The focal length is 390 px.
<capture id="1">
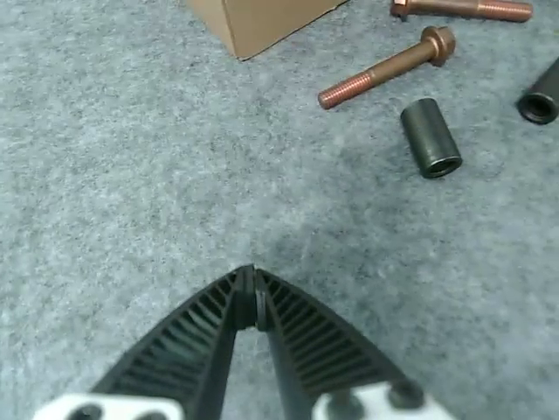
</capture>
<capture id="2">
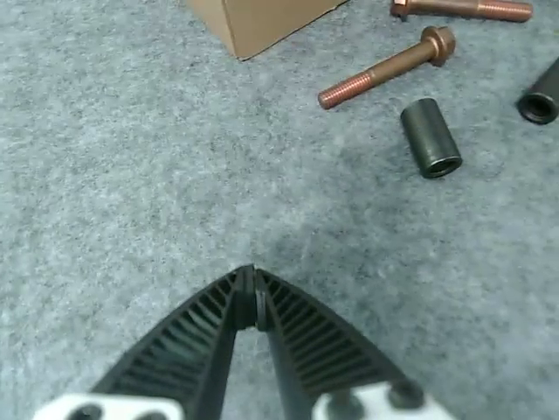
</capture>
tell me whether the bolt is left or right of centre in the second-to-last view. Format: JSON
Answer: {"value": "right"}
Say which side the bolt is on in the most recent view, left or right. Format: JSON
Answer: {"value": "right"}
